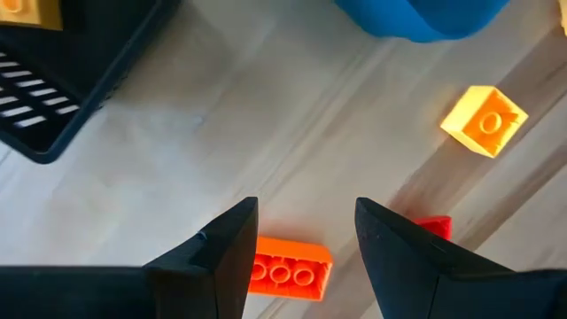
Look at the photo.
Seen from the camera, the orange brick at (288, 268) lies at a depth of 190 mm.
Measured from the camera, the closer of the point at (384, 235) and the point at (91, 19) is the point at (384, 235).
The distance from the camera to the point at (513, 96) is 195 mm.
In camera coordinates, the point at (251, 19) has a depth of 165 mm.
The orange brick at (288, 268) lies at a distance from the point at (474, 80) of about 176 mm.
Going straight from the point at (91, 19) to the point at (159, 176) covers 95 mm.
